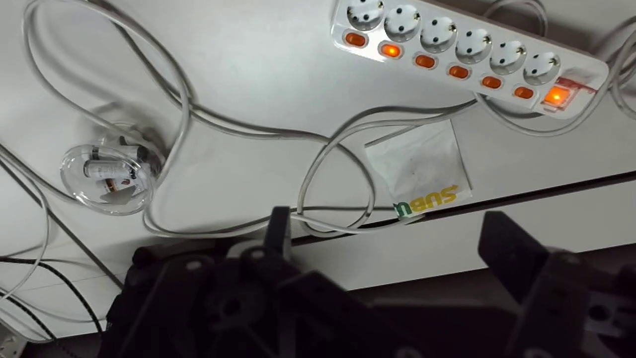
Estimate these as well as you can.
Prompt: Please report the distance between the lens and the white Subway napkin @ (418, 166). Report lengths in cm.
Response: About 55.0 centimeters

Prompt: How far is the large end switch @ (557, 96) from me, looking through this camera in cm?
Response: About 43.5 centimeters

Prompt: distance camera the point at (285, 47)
Report lengths in cm.
Response: About 45.3 centimeters

Prompt: What's farther from the viewpoint: the point at (355, 96) or the point at (466, 338)?
Response: The point at (355, 96)

Prompt: How far into the scene is the point at (619, 188), counting from the camera in cm?
Response: About 58.6 centimeters

Prompt: Going by depth from the camera, is the point at (405, 242) the nearer one relative to the point at (255, 35)? (Y/N)
Response: N

